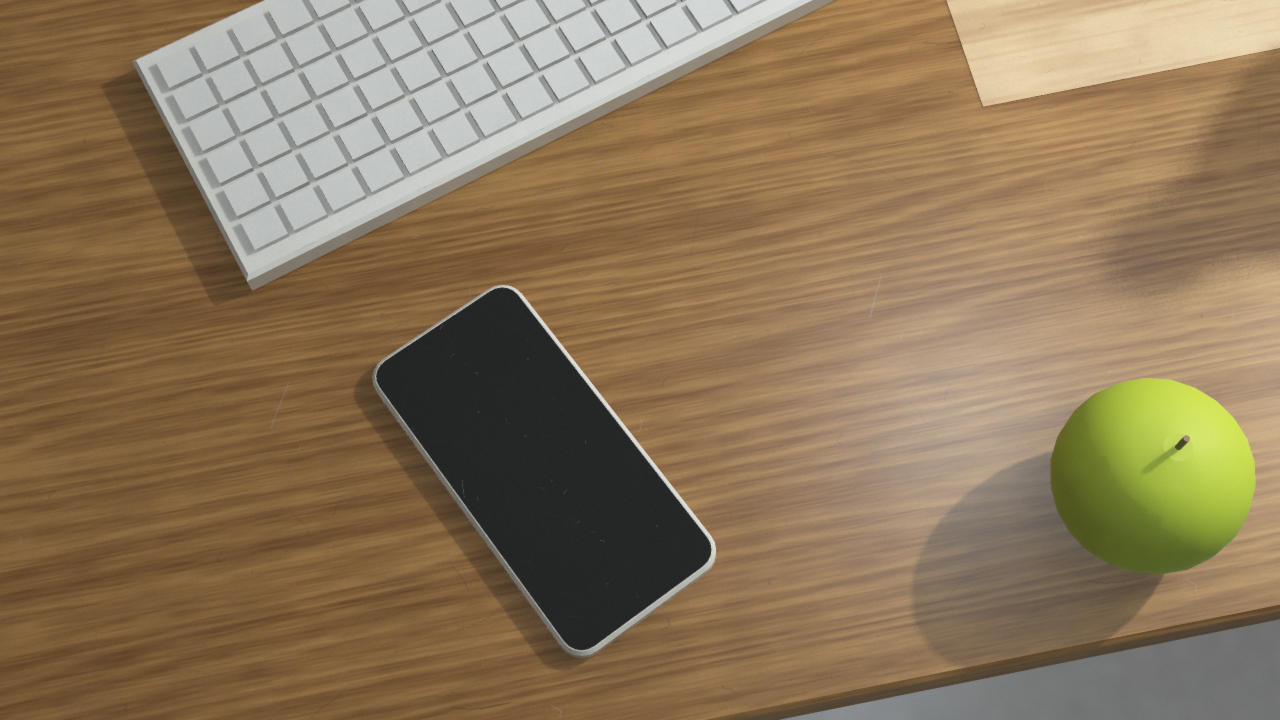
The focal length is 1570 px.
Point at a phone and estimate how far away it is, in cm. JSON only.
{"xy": [544, 470], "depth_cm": 66.0}
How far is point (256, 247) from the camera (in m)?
0.691
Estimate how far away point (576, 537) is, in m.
0.649
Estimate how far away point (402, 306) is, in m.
0.698
